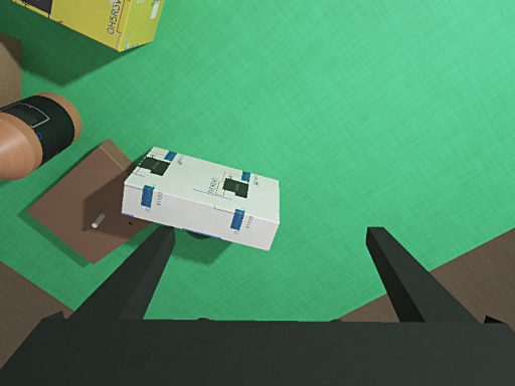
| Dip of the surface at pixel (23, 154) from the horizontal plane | 57° |
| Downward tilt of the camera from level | 61° |
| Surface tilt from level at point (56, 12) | 0° |
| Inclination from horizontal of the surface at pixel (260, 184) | 90° |
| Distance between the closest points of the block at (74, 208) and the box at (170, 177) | 5 millimetres |
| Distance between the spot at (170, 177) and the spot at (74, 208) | 136 millimetres |
